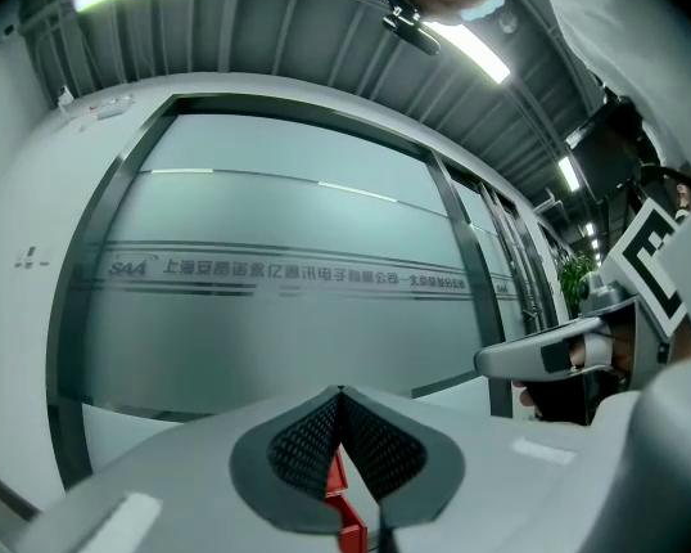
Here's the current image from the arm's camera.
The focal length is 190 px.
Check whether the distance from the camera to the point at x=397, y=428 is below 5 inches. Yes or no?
Yes.
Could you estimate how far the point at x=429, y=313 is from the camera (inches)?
About 36.2 inches.
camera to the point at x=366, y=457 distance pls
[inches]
About 2.9 inches.
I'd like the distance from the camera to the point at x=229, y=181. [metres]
About 0.781 metres.
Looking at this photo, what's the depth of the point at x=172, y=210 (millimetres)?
About 636 millimetres.
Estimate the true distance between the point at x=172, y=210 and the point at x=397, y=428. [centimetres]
About 100.8 centimetres.
